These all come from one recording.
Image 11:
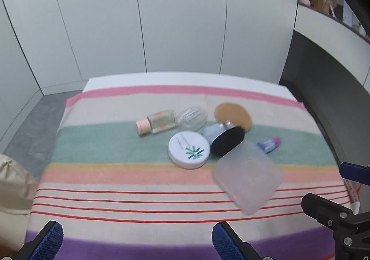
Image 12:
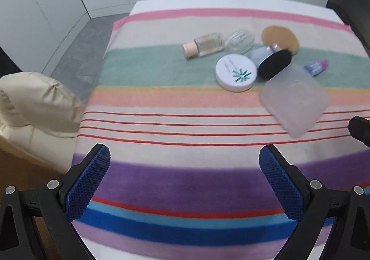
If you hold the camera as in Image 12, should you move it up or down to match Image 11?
Up
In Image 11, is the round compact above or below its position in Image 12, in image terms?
Below
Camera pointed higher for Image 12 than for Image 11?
No
